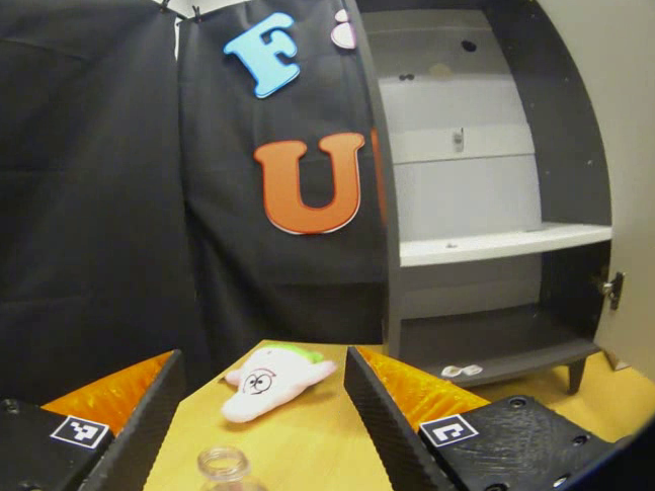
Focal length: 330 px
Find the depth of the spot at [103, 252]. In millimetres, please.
~657mm
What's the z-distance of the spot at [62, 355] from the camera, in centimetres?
~55.0cm
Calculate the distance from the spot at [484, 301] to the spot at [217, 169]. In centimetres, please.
~78.9cm
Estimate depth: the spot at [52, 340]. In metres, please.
~0.531m
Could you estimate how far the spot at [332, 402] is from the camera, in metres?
~0.543m
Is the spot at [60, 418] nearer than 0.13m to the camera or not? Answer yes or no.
yes
